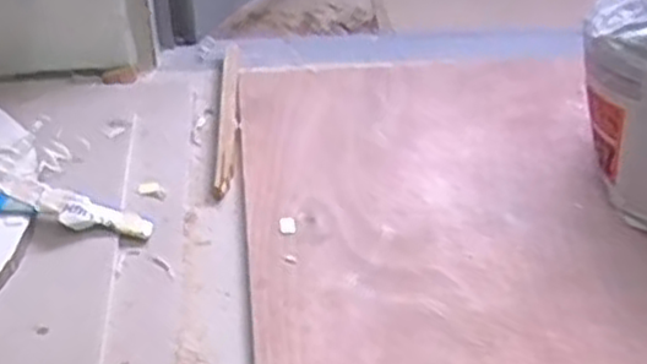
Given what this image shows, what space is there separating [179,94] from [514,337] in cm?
58.9

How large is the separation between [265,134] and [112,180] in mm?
211

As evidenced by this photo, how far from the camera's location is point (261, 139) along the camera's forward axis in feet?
3.75

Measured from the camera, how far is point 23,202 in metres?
0.97

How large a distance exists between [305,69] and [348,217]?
321 mm

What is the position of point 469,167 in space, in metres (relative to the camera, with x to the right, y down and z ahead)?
(0.176, -0.018, 1.087)

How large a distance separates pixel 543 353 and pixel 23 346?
499 mm

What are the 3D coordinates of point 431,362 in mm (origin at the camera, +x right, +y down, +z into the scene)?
(104, 173, 861)

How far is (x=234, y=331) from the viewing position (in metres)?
0.90

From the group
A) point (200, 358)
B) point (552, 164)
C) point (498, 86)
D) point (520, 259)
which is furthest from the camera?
point (498, 86)

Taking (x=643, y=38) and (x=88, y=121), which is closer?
(x=643, y=38)

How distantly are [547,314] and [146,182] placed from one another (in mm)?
481

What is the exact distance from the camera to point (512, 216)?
1.02m

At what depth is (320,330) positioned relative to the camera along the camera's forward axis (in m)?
0.90

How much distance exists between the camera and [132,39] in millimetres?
1234

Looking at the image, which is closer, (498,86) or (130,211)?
(130,211)

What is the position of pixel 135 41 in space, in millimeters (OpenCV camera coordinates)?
(-262, -196, 1239)

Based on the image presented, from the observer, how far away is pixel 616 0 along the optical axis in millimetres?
1007

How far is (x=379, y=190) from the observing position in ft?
3.50

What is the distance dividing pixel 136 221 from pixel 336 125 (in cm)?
30.9

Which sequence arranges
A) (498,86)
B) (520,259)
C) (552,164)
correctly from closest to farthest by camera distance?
(520,259)
(552,164)
(498,86)

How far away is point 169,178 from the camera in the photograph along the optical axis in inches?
42.03

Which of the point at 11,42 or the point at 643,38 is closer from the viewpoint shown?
the point at 643,38
